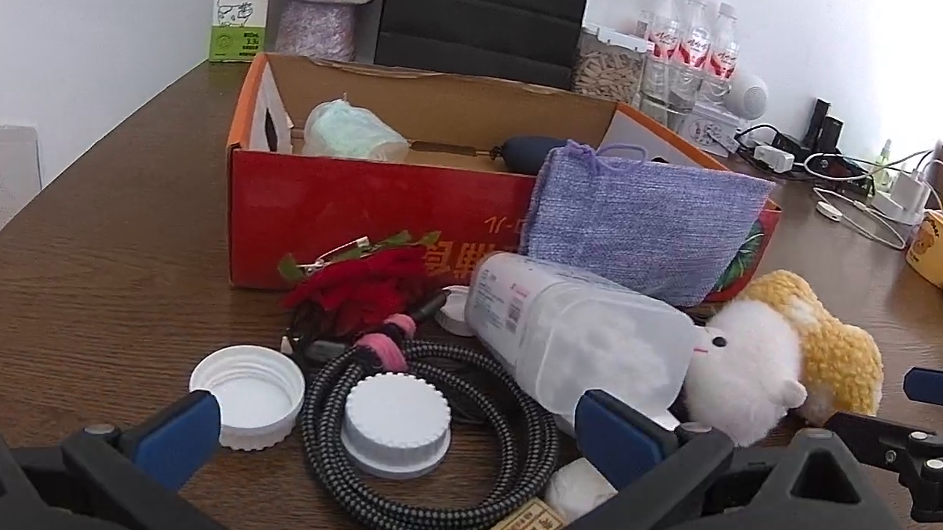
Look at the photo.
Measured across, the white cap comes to 1.5 in.
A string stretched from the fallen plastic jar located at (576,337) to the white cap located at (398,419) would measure 2.6 in.
